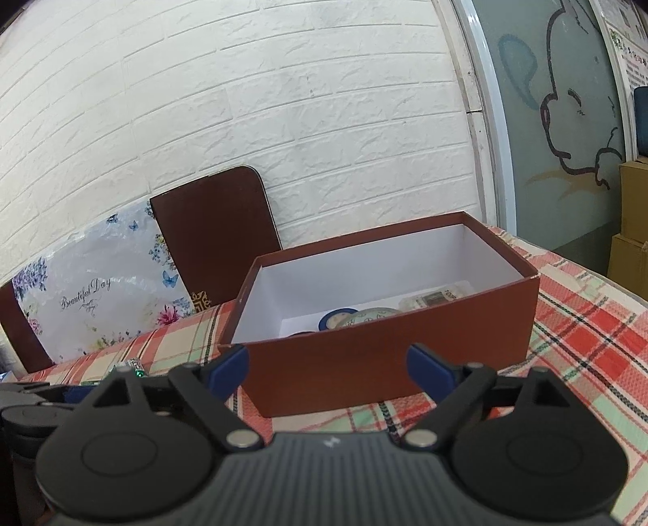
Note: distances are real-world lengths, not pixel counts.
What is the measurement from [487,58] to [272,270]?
0.650m

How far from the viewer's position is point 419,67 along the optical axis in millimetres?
486

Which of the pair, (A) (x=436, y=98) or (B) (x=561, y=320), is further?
(A) (x=436, y=98)

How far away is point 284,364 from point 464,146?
0.597m

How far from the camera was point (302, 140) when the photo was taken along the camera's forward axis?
0.501 metres

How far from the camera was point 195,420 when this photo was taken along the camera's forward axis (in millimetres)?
65

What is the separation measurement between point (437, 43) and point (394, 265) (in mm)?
526

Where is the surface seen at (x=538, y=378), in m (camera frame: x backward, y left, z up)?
(-0.073, -0.065, -0.030)

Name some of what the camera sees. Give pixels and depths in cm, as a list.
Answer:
- brick wall [284, 101]: 46.7 cm

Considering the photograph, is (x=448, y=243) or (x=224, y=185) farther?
(x=224, y=185)

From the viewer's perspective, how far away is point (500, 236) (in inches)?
18.77

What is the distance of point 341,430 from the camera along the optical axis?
0.782ft

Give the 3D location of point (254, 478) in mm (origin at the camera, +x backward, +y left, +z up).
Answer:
(-44, 13, -35)

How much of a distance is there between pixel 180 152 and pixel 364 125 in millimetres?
343

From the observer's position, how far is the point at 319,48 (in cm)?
43.8

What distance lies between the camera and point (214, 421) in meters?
0.061

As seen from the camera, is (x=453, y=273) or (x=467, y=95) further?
(x=467, y=95)

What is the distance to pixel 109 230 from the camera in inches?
17.70
